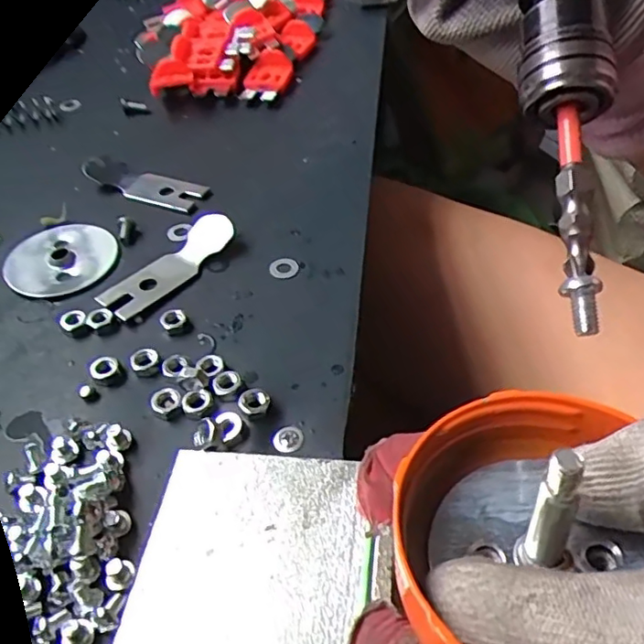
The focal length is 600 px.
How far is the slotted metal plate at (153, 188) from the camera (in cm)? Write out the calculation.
Endpoints: (82, 164), (203, 199)
True span ≈ 6.2 cm
Span in pixels = √((203 − 82)² + (199 − 164)²) = 126 px
Distance = focal length × true span ÷ span in pixels = 600 × 6.2 ÷ 126 = 29.5 cm
